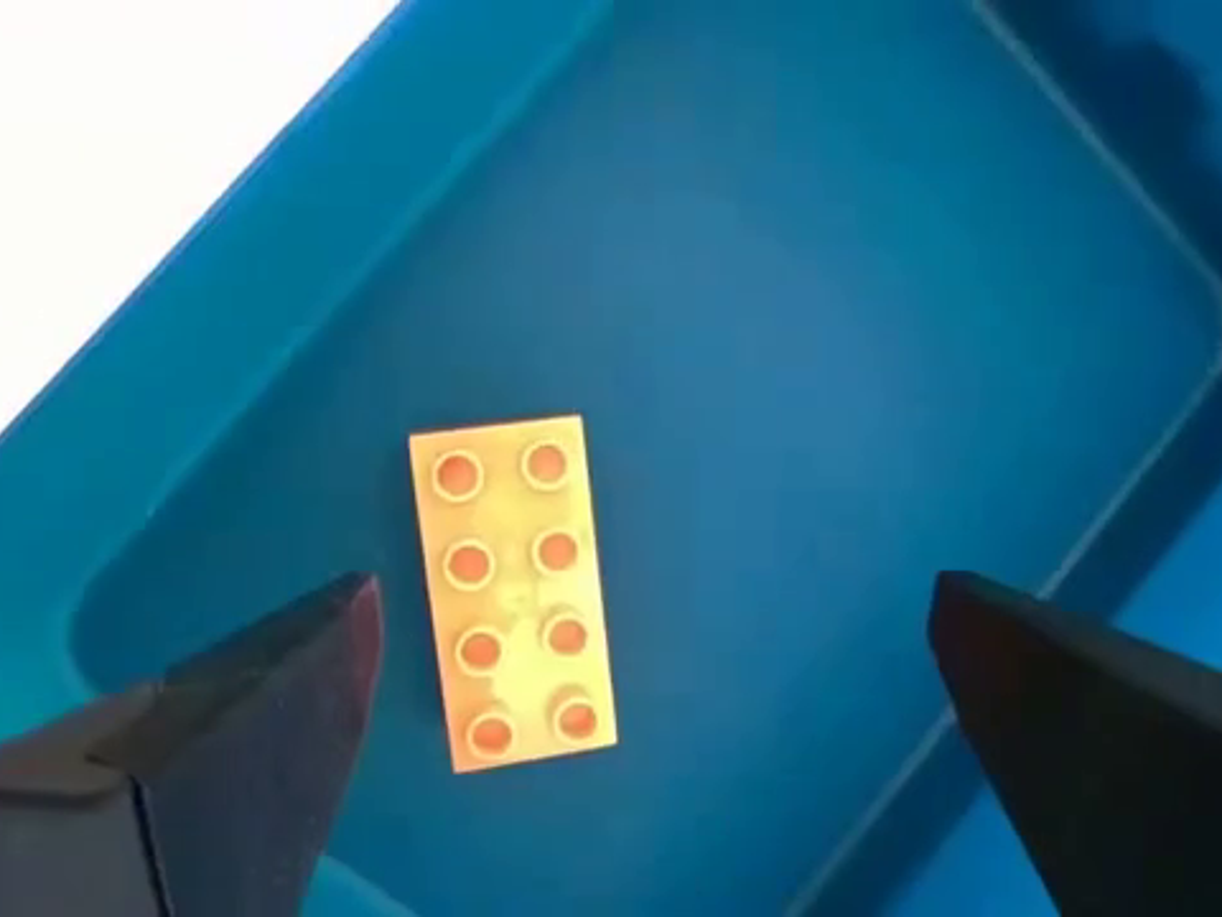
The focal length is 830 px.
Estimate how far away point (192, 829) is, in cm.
6.4
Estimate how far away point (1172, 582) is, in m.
0.167
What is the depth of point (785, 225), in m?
0.176
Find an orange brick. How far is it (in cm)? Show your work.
Location: (515, 592)
Opposite edges: (494, 422), (536, 759)
Apparent size = √((536 − 494)² + (759 − 422)²) = 340 px
Physical size ≈ 6.2 cm
Depth = focal length × physical size ÷ apparent size = 830 × 6.2 ÷ 340 = 15.1 cm
